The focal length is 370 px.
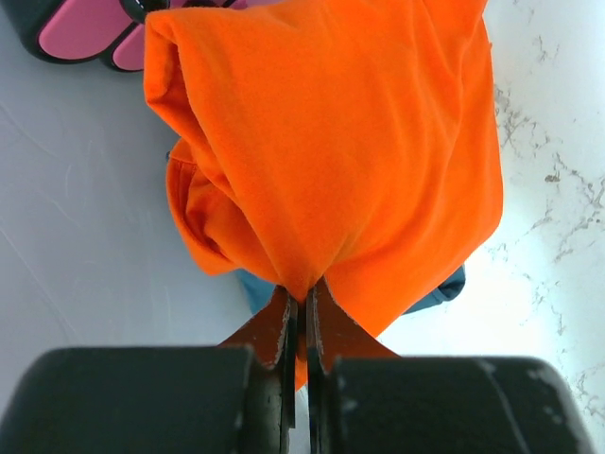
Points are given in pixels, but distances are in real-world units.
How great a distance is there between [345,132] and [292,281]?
6.6 cm

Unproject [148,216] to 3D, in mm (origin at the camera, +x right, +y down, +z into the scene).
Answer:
(-154, -12, 358)

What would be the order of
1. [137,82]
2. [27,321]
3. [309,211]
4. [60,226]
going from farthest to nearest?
1. [137,82]
2. [60,226]
3. [27,321]
4. [309,211]

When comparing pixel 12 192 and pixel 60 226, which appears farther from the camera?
pixel 60 226

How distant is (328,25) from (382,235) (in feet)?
0.304

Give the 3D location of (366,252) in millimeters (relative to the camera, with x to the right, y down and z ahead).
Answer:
(27, 11, 169)

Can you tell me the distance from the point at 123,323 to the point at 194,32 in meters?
0.265

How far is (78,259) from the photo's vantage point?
11.44 inches

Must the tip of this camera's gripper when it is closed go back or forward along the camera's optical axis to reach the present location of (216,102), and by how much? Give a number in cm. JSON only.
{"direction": "back", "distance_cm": 2.3}

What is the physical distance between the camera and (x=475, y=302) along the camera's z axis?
35.6 centimetres

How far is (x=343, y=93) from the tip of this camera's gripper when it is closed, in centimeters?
7.7

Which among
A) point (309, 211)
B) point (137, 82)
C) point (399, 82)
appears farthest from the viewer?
point (137, 82)

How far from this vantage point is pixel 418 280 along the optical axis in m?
0.201

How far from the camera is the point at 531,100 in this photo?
296 mm

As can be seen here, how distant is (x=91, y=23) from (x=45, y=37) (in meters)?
0.030

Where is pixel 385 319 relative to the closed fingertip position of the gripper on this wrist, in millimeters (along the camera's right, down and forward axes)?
(41, 27, 38)

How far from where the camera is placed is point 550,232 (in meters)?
0.316

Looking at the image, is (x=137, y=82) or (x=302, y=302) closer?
(x=302, y=302)

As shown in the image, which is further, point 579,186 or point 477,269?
point 477,269

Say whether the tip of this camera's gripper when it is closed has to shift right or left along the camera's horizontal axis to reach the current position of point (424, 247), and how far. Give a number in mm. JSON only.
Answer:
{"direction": "right", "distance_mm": 65}

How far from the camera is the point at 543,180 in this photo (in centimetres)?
30.8

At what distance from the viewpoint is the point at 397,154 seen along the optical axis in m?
0.164

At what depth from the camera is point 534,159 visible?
306mm

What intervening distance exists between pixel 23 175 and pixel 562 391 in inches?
13.09

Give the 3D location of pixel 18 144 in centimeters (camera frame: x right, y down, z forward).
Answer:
(-21.2, -6.2, 26.8)

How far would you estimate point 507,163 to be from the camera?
31.4cm

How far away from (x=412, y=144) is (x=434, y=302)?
21.2 cm
